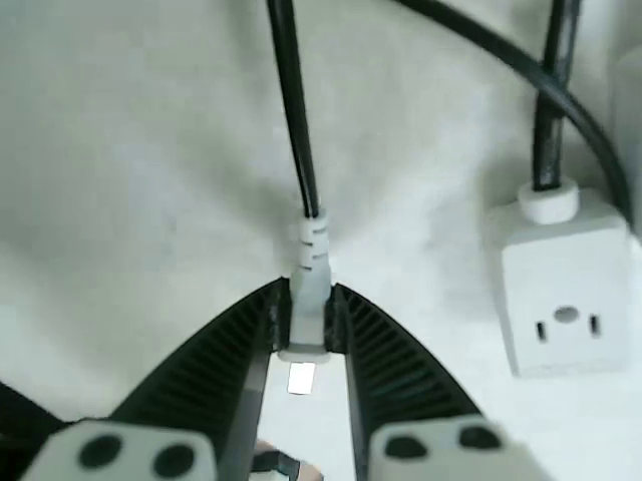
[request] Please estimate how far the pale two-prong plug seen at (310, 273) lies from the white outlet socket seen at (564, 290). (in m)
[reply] The distance is about 0.063 m.
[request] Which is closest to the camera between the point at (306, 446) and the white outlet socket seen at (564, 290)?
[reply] Looks like the white outlet socket seen at (564, 290).
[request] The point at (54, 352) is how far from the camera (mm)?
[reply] I'd say 176 mm.
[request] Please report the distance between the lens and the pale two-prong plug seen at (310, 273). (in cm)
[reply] Roughly 12.5 cm from the viewpoint.
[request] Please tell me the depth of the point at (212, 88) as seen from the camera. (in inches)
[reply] The point at (212, 88) sits about 4.3 in away.
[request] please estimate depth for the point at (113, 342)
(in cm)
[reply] That's 16.9 cm.
